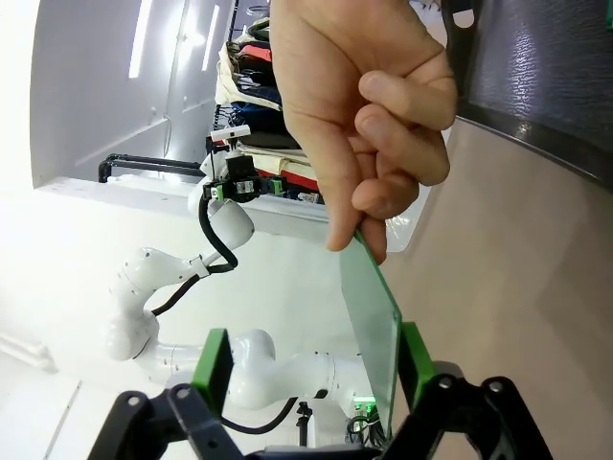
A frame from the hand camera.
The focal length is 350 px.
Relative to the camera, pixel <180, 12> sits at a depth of 10.2 feet.
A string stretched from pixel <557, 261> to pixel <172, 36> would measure 13.3 feet.
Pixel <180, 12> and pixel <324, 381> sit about 13.0 feet from each other.
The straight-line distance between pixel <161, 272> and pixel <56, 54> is 5.9 feet.
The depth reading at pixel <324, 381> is 2.6 feet.
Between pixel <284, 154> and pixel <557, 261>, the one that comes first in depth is pixel <557, 261>.
